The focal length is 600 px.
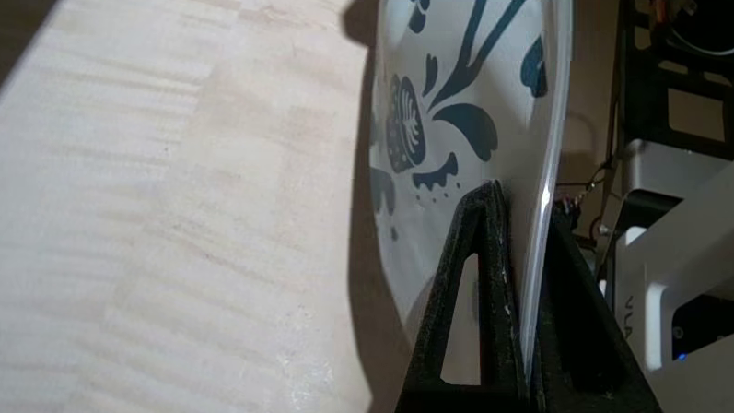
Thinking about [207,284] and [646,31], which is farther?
[646,31]

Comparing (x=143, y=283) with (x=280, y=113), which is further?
(x=280, y=113)

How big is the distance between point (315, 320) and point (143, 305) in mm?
68

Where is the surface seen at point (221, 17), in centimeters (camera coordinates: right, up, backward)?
(-7.3, 9.7, -32.4)

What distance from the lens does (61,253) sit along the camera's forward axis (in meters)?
0.26

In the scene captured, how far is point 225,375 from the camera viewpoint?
245 mm

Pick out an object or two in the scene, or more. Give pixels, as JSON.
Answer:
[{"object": "bag", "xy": [462, 68]}]

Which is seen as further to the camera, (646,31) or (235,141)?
(646,31)

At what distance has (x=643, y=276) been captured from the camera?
415 millimetres

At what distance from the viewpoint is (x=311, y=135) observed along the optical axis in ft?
0.98

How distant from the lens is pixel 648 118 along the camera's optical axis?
0.51 m

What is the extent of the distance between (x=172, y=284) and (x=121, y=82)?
10.4 cm

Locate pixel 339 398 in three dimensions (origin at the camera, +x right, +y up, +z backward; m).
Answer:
(-0.011, -0.079, -0.247)

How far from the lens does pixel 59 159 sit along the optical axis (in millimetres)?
278

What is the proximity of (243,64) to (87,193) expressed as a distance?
95 mm

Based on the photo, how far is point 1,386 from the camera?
235 millimetres

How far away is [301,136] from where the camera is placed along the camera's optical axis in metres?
0.30

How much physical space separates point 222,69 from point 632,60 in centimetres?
40.7
